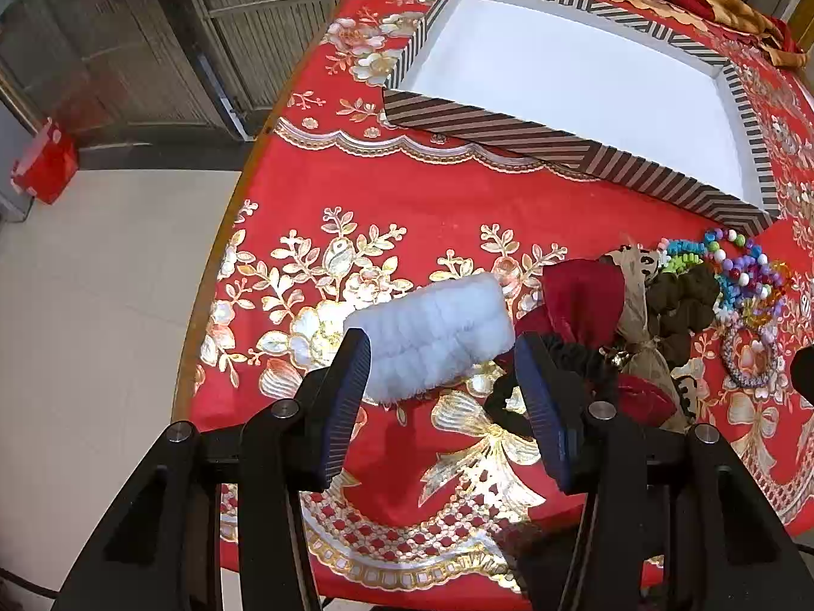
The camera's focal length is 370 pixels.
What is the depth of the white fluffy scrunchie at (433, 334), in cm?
18.3
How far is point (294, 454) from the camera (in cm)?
6.7
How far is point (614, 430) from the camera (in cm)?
6.9
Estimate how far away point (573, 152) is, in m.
0.233
